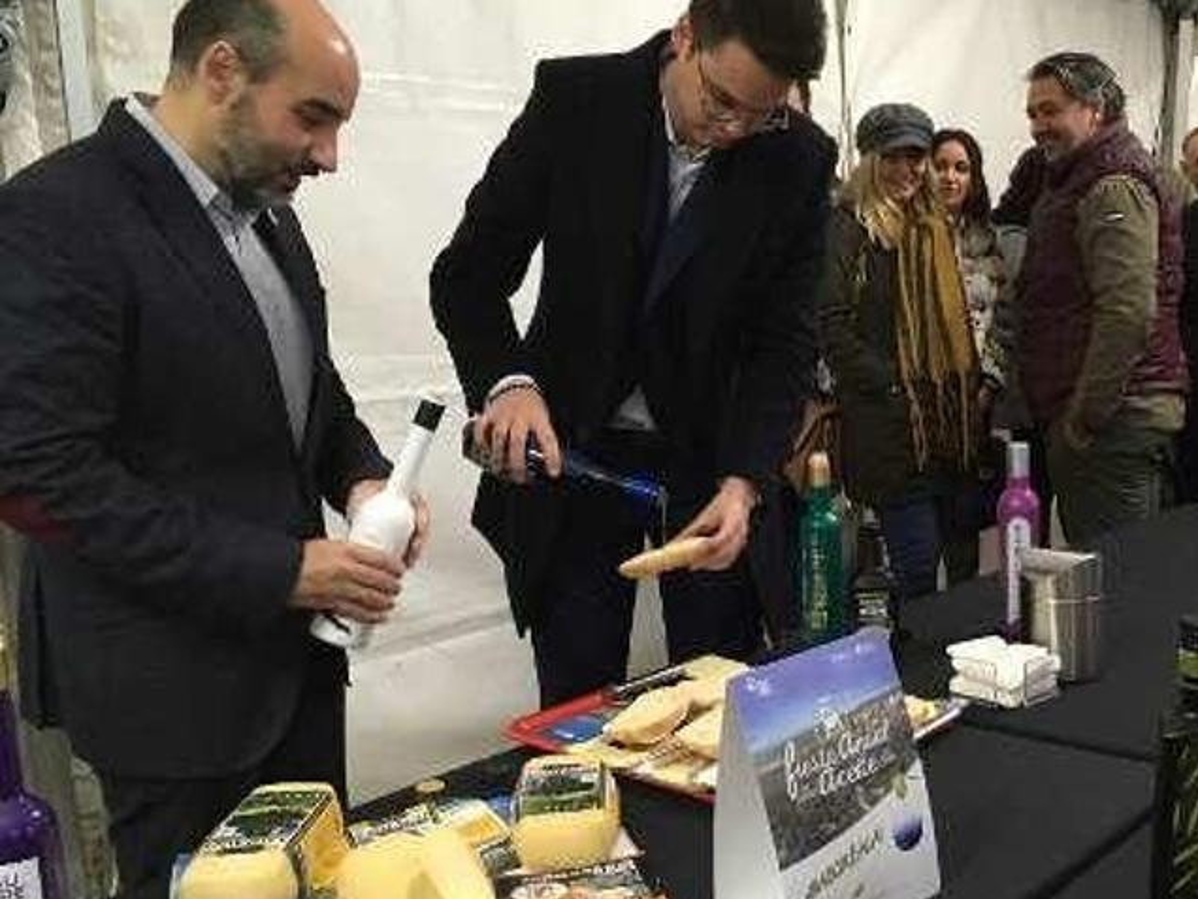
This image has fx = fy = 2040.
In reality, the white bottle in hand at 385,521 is 0.07 m wide.
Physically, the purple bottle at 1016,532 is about 0.26 m in length.
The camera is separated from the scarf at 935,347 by 4.67 m.
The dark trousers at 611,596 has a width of 0.37 m.
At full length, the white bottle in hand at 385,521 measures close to 0.31 m.
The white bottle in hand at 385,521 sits 2.36 m from the camera.
